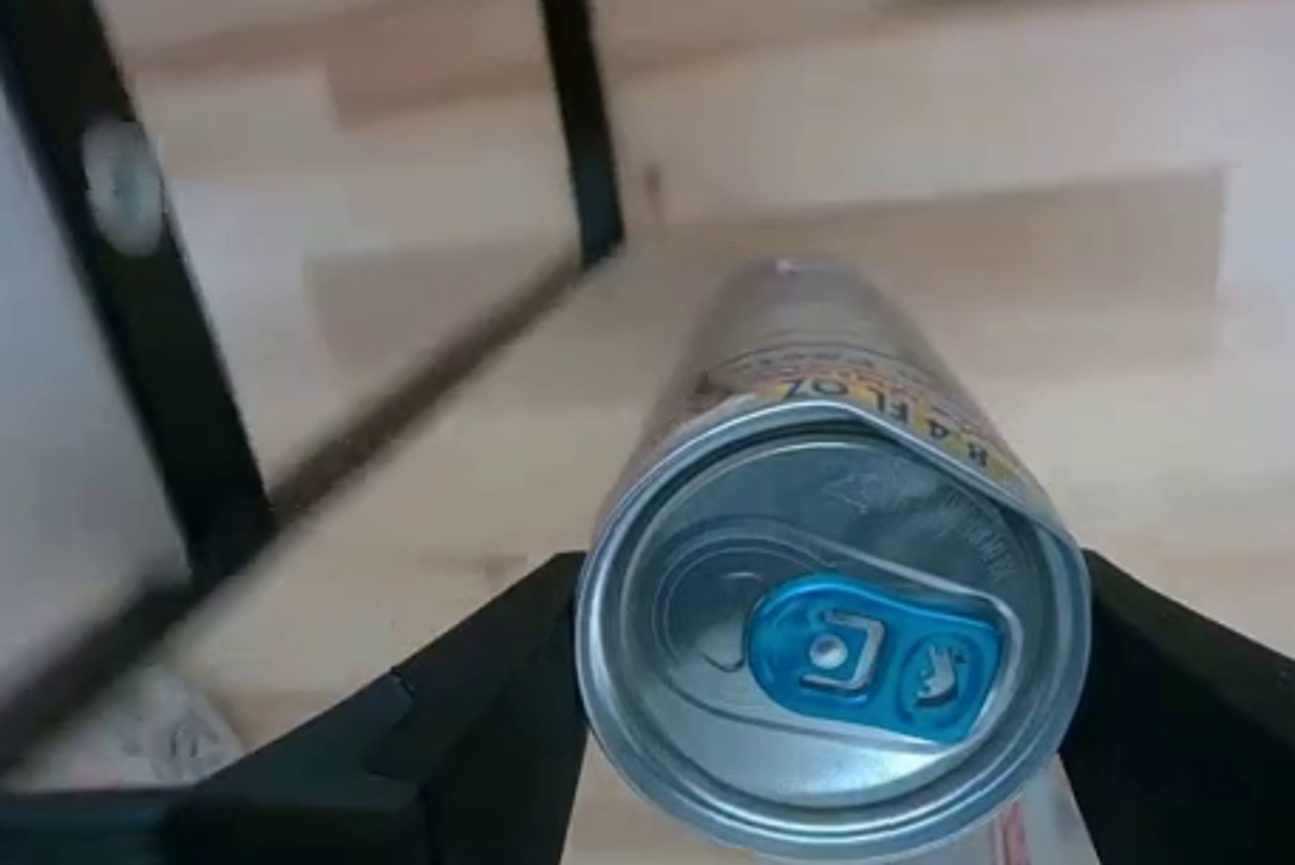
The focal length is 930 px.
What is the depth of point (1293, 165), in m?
0.198
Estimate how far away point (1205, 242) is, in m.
0.207
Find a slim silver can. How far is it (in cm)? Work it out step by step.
Position in the image: (831, 591)
Endpoints: (623, 473), (1075, 699)
Apparent size = √((1075 - 623)² + (699 - 473)²) = 505 px
Actual size ≈ 5.0 cm
Depth = focal length × actual size / apparent size = 930 × 5.0 / 505 = 9.2 cm
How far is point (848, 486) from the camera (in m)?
0.091
